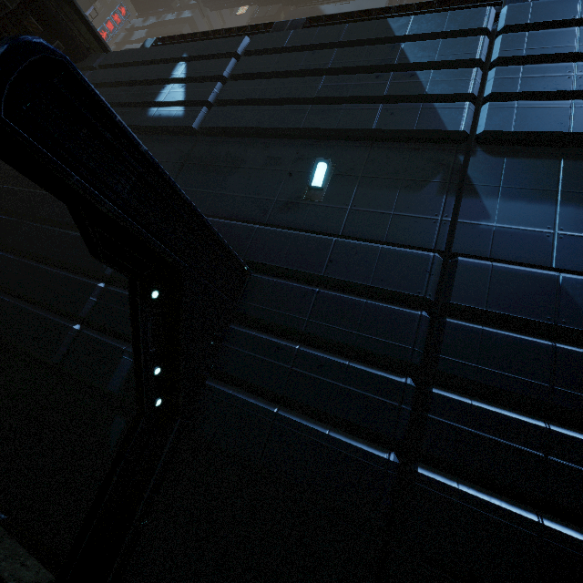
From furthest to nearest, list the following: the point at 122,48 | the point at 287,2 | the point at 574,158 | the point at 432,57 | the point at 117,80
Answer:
1. the point at 122,48
2. the point at 287,2
3. the point at 117,80
4. the point at 432,57
5. the point at 574,158

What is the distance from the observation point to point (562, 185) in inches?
173

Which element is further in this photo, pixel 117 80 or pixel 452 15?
pixel 117 80

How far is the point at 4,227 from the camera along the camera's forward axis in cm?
766

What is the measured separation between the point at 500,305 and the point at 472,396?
1.23m

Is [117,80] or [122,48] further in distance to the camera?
[122,48]

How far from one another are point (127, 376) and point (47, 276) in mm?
3509

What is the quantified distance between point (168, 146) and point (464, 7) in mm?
7927

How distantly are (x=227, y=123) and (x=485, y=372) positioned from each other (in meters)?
7.09

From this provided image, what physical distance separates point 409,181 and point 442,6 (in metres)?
5.80

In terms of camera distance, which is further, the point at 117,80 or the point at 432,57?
the point at 117,80

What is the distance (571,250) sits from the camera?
402cm

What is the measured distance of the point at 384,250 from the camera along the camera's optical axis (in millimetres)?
4527

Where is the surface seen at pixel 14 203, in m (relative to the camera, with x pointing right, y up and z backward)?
(-7.61, 2.41, -7.99)

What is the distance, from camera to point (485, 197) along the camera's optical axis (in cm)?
465

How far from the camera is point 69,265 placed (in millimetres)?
6438

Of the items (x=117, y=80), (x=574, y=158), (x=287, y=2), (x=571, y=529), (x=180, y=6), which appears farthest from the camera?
(x=180, y=6)

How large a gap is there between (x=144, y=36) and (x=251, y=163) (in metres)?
47.9

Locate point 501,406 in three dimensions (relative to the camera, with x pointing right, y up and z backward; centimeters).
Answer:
(248, -136, -344)

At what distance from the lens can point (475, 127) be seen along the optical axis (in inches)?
216

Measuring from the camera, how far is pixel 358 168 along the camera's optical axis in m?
5.56

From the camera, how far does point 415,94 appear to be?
5633mm

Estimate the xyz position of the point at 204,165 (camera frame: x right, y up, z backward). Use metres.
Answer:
(-2.03, 2.95, -6.81)
